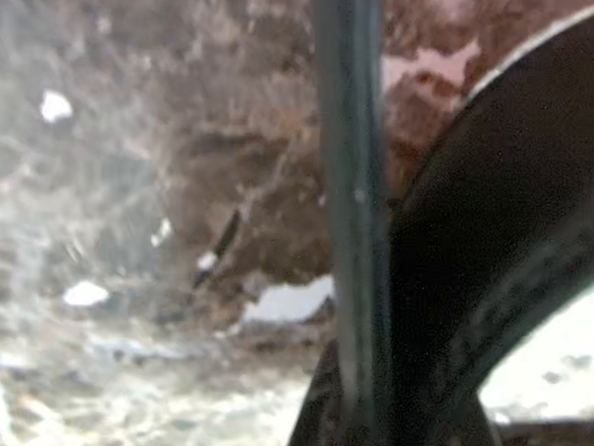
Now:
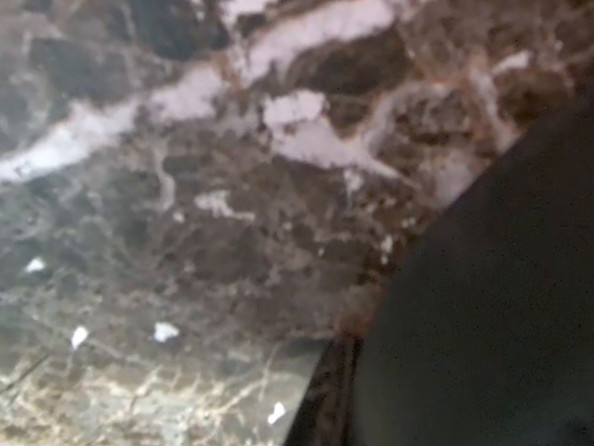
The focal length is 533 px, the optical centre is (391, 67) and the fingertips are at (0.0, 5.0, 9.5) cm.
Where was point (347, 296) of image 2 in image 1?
[268, 85]
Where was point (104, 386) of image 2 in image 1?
out of view
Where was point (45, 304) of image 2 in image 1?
out of view
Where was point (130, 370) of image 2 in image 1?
out of view
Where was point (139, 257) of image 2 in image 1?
[49, 3]
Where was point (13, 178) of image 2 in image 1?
out of view
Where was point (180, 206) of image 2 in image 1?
out of view
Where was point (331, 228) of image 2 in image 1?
out of view
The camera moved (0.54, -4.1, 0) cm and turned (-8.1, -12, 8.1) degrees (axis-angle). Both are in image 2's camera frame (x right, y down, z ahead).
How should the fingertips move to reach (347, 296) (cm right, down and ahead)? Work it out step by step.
In image 1: (268, 85)
Lens distortion: small
With the camera's turn undone = (268, 85) rotated by (8.1, 12, -8.1) degrees = (380, 19)
Disparity in y = 19 − 296 = -277 px
Pixels from centre = 19 − 67 = -48 px
Depth = (focal length × move down − pixels from centre × move ahead) / disparity = (533 × (-4.1) − (-48) × 0) / (-277) = (-2185.3 − 0) / (-277) = -2185.3 / (-277) = 7.9 cm
Right of the camera ≈ -0.6 cm
Down from the camera ≈ 3.2 cm
From the fingertips = (right, down, depth) − fingertips = (-0.6, 3.2, 7.9) − (0.0, 5.0, 9.5) = (-0.6, -1.8, -1.6) cm
Is that point where the fingertips would close? no
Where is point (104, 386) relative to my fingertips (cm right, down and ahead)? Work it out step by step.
In image 1: out of view, so can't triangulate
Depth by eye ≈ 9.4 cm
Right of the camera ≈ -5.1 cm
Down from the camera ≈ 5.3 cm
From the fingertips = (right, down, depth) − fingertips = (-5.1, 5.3, 9.4) − (0.0, 5.0, 9.5) = (-5.1, 0.3, -0.1) cm
Is that point where the fingertips would close? no
